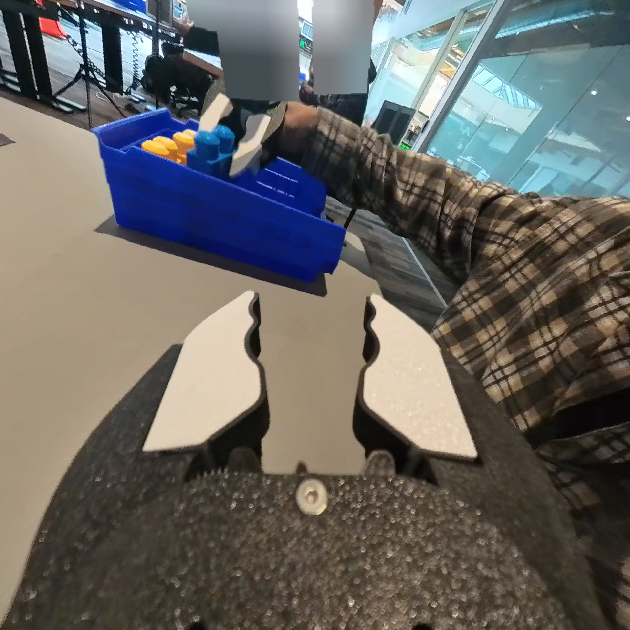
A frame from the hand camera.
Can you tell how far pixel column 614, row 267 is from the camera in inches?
10.5 inches.
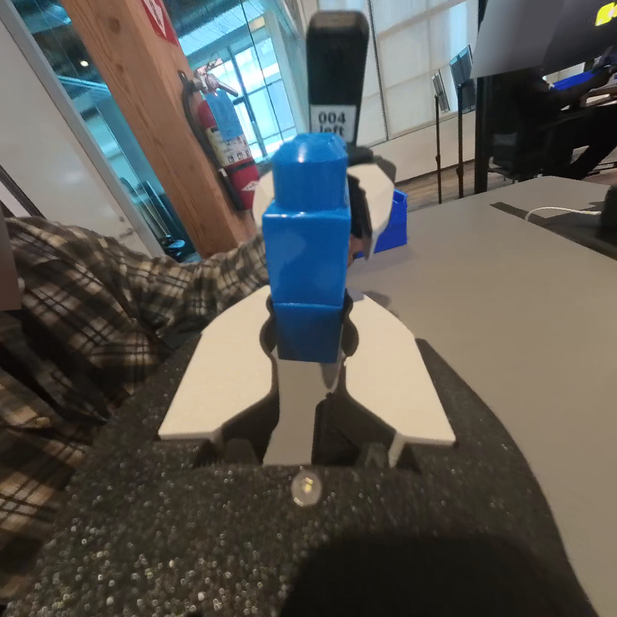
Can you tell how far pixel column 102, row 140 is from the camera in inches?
137.4 inches.
